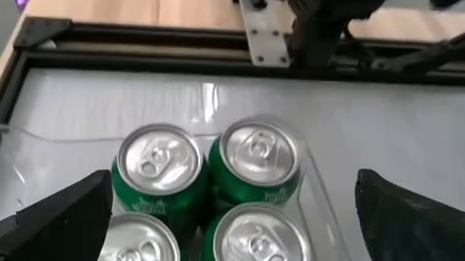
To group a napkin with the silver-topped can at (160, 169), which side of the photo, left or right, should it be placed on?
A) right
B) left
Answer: B
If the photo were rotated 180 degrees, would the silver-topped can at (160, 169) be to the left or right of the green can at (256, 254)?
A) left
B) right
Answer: B
